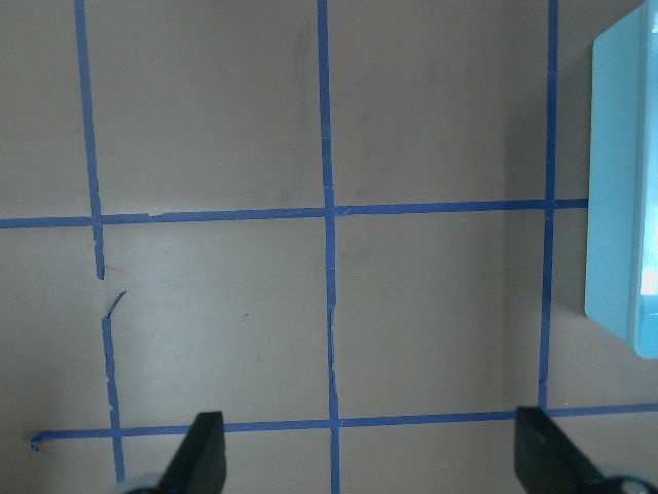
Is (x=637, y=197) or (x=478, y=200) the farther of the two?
(x=478, y=200)

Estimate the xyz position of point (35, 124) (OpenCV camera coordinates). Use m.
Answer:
(-0.305, -0.127, 0.491)

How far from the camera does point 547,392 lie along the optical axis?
54.8 cm

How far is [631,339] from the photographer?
43.9cm

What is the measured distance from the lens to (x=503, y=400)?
0.548 metres

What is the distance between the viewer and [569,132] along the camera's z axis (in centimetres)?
50.8

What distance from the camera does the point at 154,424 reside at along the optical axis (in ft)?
1.772

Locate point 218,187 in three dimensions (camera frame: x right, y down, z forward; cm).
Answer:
(-11.9, -6.3, 50.5)

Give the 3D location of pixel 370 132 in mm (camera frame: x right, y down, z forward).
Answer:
(41, -120, 502)

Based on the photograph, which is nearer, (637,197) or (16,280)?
(637,197)

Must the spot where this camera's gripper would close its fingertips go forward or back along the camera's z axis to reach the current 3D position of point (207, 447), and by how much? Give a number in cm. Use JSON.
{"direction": "back", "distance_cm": 3.4}

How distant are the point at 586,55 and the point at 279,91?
0.323 metres

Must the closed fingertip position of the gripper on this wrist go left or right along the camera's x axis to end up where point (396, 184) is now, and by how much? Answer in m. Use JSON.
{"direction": "right", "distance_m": 0.058}

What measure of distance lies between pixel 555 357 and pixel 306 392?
285mm

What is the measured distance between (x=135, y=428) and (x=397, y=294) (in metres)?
0.332

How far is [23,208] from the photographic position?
503mm

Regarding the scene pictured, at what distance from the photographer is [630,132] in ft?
1.423

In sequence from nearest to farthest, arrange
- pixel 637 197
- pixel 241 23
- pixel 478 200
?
pixel 637 197 < pixel 241 23 < pixel 478 200

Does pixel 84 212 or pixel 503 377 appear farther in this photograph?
pixel 503 377

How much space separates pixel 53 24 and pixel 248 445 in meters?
0.491

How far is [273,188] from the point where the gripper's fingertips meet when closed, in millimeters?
374

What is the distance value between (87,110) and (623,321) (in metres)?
0.570

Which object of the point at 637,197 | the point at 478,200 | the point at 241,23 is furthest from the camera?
the point at 478,200

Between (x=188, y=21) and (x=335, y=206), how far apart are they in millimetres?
238

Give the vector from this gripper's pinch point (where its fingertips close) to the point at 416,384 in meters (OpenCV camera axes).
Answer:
(0.085, 0.098, 0.382)

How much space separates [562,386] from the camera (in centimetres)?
54.8

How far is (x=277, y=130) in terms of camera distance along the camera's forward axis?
49.9 cm
